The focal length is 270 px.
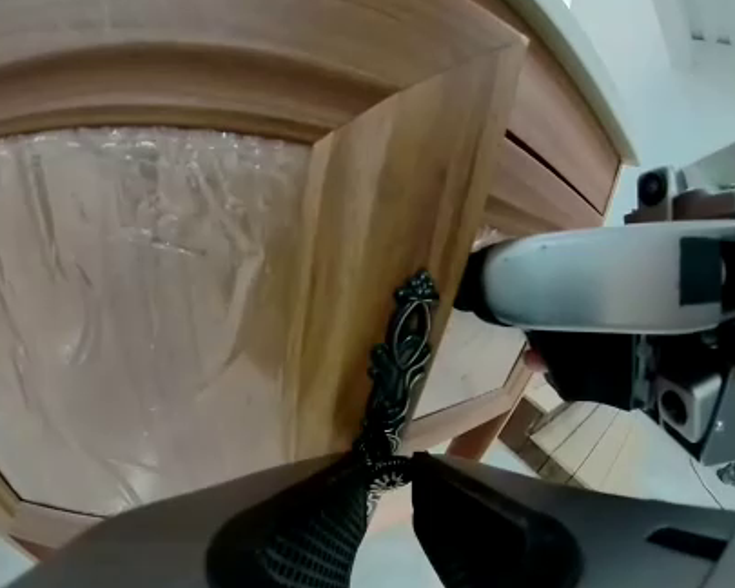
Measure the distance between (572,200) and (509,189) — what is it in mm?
102

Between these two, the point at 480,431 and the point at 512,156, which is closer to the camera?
the point at 512,156

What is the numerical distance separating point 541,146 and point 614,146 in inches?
6.04

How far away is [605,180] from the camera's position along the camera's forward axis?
232mm

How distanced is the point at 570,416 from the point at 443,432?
0.889 metres

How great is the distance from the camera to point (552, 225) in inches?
8.34

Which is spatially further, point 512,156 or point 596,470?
point 596,470

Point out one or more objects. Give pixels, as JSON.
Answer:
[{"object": "dark ornate handle", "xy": [400, 360]}]

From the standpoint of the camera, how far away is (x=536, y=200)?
0.619 ft

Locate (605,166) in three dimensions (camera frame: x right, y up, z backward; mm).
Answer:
(247, 142, -221)

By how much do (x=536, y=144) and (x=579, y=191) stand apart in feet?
0.314

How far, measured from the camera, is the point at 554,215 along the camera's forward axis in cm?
20.7

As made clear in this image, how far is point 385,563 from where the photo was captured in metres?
0.403

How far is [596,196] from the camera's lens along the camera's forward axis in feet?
0.764

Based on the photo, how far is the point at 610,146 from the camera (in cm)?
21.3

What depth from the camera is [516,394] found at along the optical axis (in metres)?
0.343

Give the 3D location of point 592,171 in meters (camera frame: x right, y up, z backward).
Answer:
(0.217, 0.126, -0.212)
